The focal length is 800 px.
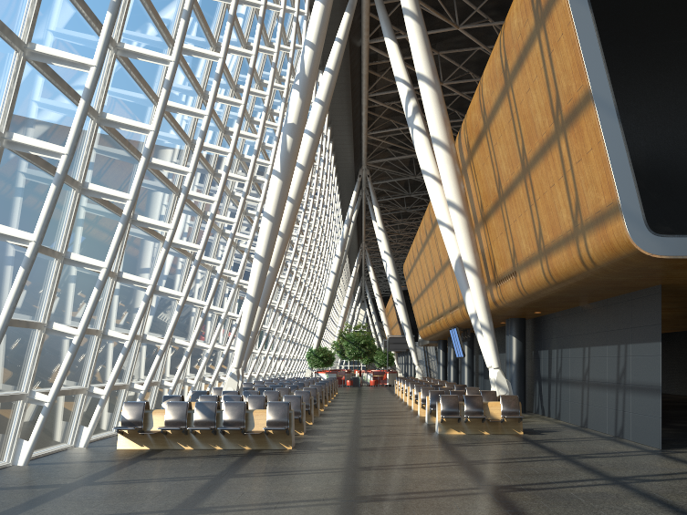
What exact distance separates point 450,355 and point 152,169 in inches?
1176

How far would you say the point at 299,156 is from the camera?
25.5 meters

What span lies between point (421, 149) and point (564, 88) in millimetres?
12981

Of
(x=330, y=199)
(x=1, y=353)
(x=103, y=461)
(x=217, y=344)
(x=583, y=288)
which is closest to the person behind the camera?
(x=1, y=353)

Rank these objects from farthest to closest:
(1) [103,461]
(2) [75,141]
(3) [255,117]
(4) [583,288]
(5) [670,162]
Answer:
(3) [255,117] → (5) [670,162] → (4) [583,288] → (1) [103,461] → (2) [75,141]

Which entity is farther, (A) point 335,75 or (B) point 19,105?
(A) point 335,75

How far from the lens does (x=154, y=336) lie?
752 inches

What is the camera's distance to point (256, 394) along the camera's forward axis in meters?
20.8

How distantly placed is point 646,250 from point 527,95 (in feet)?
14.6

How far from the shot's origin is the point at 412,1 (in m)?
21.5

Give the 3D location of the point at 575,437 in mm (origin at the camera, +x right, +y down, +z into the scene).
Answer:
(4925, 3818, 16703)

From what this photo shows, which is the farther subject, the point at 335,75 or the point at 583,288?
the point at 335,75

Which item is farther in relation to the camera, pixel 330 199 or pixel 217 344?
pixel 330 199

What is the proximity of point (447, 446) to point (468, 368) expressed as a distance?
2262 centimetres

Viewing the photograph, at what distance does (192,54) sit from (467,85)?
3390 centimetres

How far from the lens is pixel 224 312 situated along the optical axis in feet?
76.2

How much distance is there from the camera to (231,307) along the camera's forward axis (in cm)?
2839

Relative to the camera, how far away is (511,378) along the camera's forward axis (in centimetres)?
2545

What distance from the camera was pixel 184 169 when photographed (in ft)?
50.9

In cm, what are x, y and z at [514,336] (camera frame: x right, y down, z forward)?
(545, 253, 2554)

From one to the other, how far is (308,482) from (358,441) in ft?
18.6

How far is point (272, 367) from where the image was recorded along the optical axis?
41751 millimetres

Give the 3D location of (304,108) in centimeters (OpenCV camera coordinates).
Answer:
(-102, -387, 2178)
